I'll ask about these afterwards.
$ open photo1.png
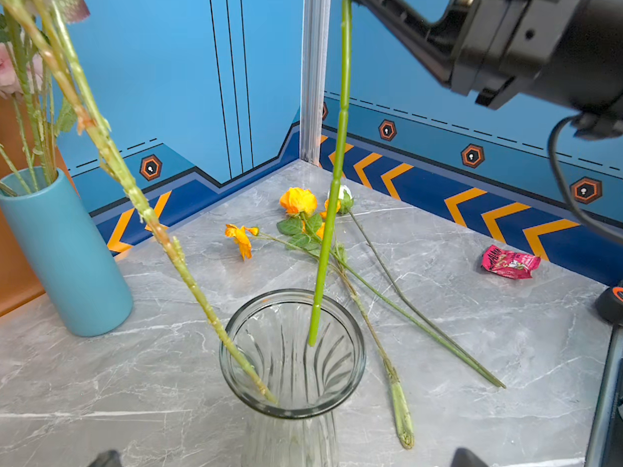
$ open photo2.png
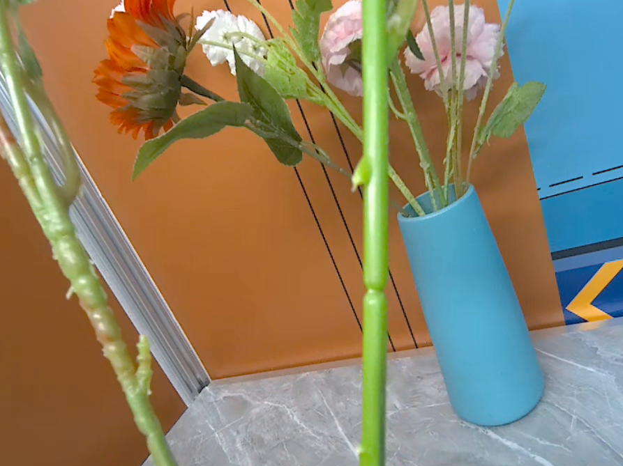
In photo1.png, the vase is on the left.
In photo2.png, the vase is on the right.
